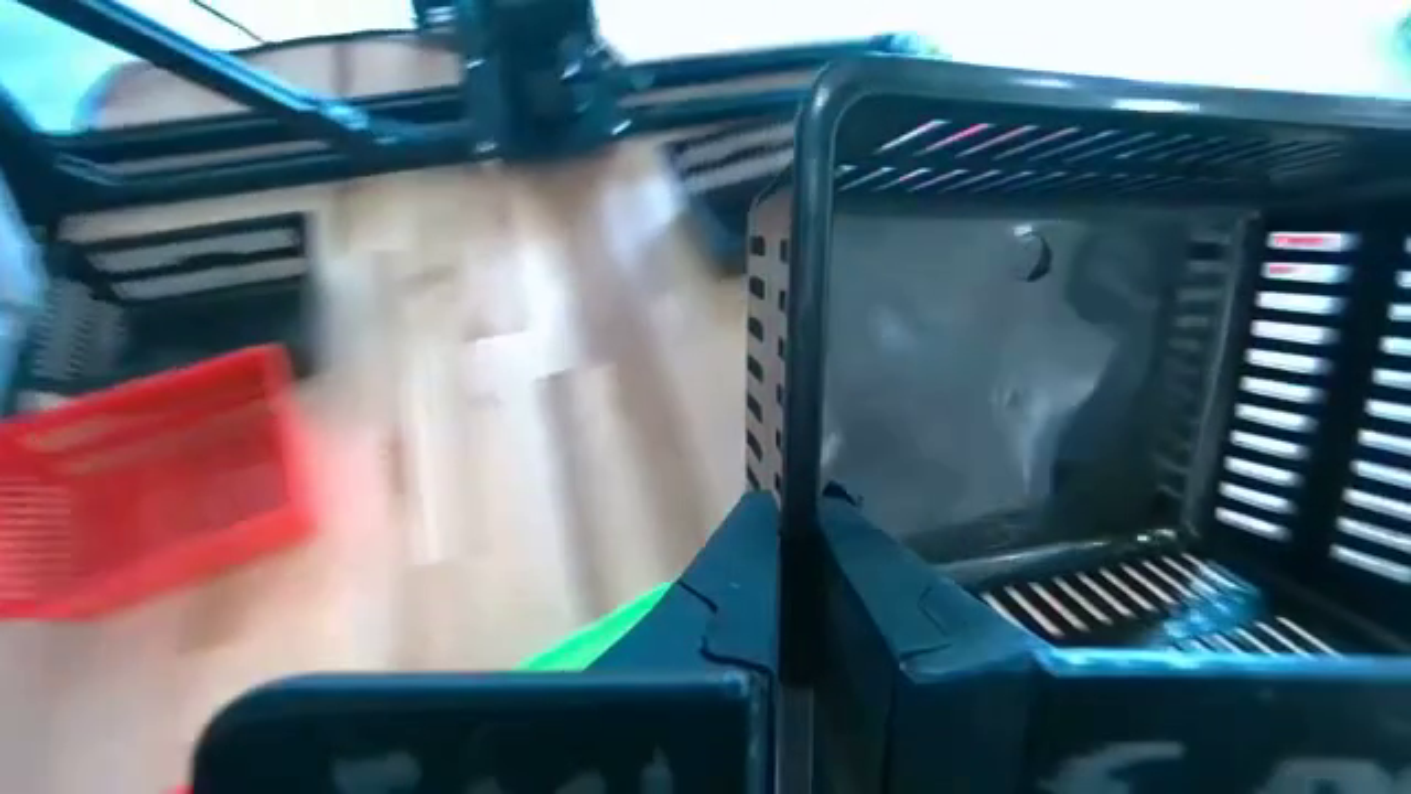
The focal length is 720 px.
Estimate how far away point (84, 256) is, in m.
0.47
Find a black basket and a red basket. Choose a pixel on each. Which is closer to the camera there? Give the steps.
Black basket: pixel (164, 298), depth: about 48.2 cm
Red basket: pixel (155, 495), depth: about 42.2 cm
Comparison: 42.2 < 48.2
Answer: red basket
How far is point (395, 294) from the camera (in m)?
0.51
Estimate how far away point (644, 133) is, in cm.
61.7
